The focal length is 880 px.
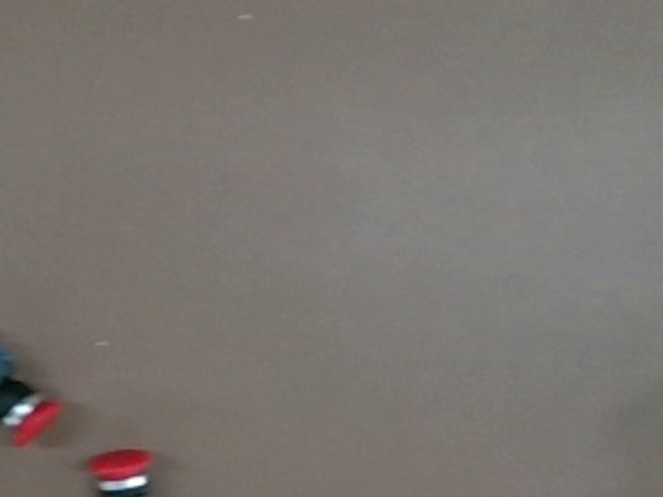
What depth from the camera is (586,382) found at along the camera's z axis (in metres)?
0.60

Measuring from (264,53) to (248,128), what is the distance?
0.157 ft

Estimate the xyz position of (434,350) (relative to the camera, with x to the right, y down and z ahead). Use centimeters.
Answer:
(6.6, 6.8, 58.3)

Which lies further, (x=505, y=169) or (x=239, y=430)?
(x=505, y=169)

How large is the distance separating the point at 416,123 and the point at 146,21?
18.3cm

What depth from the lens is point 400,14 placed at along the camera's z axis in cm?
58.9

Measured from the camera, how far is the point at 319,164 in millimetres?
576

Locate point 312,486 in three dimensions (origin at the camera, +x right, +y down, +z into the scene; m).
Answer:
(-0.013, 0.156, 0.566)

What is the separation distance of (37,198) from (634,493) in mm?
439

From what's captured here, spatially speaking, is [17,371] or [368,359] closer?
[17,371]

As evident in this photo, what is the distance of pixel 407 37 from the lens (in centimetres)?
58.9

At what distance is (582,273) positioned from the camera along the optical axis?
601mm

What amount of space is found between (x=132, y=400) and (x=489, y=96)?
301mm

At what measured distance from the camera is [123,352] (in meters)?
0.55

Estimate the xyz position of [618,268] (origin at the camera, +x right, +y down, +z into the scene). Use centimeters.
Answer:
(18.7, 1.5, 60.5)

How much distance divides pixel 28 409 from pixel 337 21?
1.021ft

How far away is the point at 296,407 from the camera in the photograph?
0.57 metres

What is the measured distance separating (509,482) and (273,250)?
0.22 meters

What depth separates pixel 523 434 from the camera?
59.0cm

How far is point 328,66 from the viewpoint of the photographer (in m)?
0.58

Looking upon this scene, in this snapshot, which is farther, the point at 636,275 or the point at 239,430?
the point at 636,275
